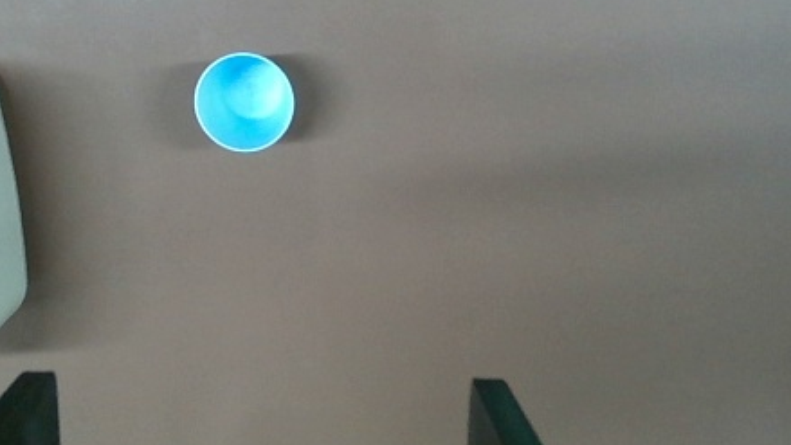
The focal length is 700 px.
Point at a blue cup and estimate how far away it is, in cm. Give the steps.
Pixel: (244, 98)
Endpoints: (245, 53), (245, 152)
Size in the image = 152 − 53 = 99 px
Actual size ≈ 8.5 cm
Distance from the camera = focal length × actual size ÷ size in the image = 700 × 8.5 ÷ 99 = 60.1 cm
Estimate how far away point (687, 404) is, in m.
0.677
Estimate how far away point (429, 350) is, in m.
0.669
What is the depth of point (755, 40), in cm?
60.0
